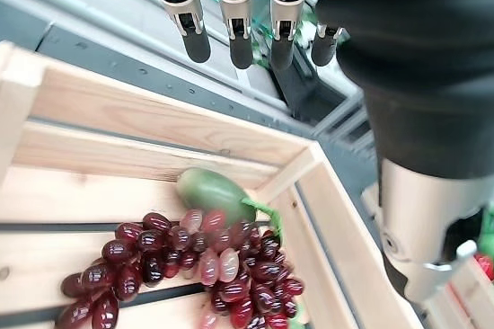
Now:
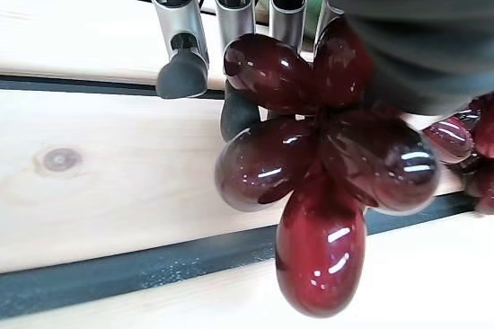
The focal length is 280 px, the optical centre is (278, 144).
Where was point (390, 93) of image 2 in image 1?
on the gripper
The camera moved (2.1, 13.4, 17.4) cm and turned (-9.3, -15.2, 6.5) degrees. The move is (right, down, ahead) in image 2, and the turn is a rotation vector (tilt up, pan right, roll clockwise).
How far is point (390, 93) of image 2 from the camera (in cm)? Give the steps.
Match in image 1: it moves with the camera, so can't triangulate
Depth ≈ 6.7 cm
